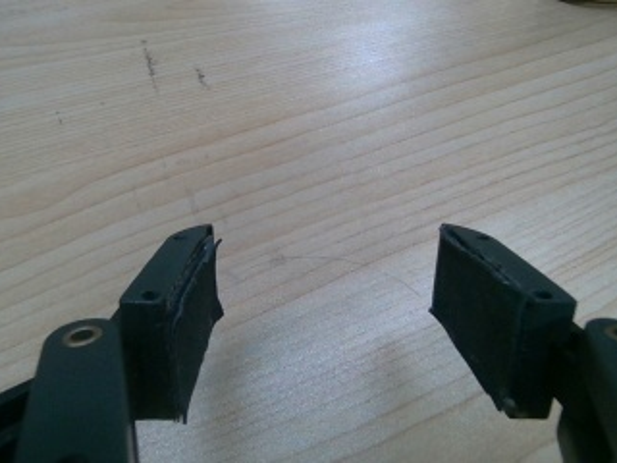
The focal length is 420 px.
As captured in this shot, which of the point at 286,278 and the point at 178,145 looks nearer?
the point at 286,278

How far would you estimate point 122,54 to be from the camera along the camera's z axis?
0.647 feet

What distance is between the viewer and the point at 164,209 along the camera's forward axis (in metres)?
0.150

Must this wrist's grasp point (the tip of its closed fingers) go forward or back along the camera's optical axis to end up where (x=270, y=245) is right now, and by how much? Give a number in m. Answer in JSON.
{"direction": "forward", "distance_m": 0.030}

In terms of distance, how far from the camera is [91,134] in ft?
0.552

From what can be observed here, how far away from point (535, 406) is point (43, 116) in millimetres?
199

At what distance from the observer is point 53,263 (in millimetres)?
136

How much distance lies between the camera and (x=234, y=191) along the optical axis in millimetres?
155

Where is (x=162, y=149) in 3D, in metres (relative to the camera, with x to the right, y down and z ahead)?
(-0.059, -0.033, 0.165)

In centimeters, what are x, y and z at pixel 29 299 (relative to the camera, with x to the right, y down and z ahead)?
(-9.0, 2.2, 12.9)

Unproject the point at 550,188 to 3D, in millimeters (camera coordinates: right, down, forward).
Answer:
(91, -16, 163)

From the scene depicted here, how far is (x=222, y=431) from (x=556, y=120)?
0.178m

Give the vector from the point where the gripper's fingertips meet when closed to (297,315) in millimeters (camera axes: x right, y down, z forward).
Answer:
(-6, 19, 17)

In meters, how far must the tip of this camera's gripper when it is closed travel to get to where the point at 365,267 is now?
0.031

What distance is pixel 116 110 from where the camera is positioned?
176 millimetres

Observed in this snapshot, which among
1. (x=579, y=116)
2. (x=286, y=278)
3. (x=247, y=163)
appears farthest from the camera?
(x=579, y=116)

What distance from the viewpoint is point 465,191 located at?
6.30 inches

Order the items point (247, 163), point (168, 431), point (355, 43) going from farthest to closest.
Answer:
point (355, 43) → point (247, 163) → point (168, 431)

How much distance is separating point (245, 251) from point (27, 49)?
16.2 cm

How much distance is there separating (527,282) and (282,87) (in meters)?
0.144

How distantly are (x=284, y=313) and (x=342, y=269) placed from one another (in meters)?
0.025

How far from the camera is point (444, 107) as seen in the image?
185 mm

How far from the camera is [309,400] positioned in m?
0.117

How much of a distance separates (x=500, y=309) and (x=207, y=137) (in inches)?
5.13

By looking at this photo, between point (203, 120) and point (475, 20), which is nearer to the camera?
point (203, 120)

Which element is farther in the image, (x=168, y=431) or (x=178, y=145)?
(x=178, y=145)

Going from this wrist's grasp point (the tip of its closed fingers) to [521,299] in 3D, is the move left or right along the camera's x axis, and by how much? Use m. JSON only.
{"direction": "right", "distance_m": 0.033}
